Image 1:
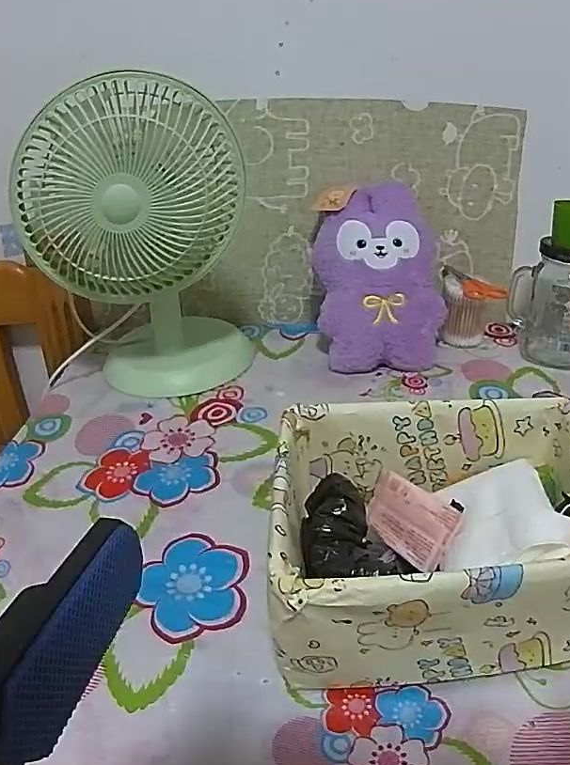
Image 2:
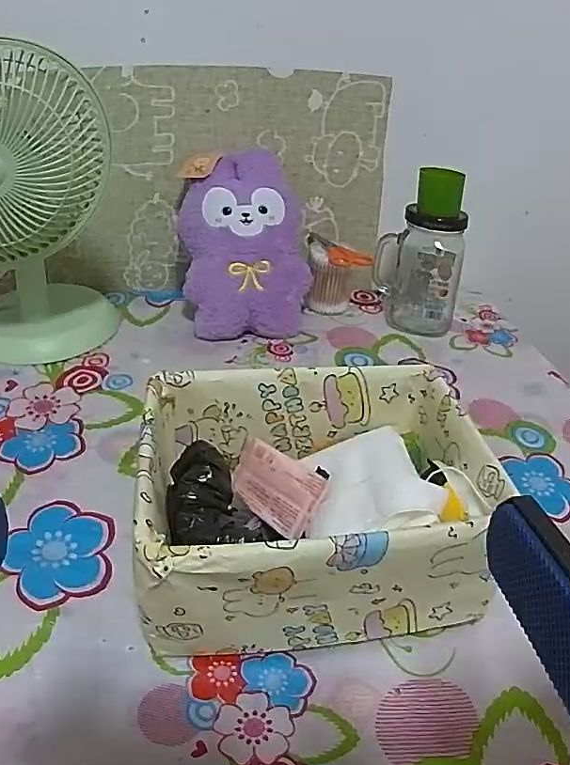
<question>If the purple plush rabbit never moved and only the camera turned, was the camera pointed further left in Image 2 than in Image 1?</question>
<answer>no</answer>
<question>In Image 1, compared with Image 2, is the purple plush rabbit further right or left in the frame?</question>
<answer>right</answer>
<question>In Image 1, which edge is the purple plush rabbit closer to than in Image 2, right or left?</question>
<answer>right</answer>
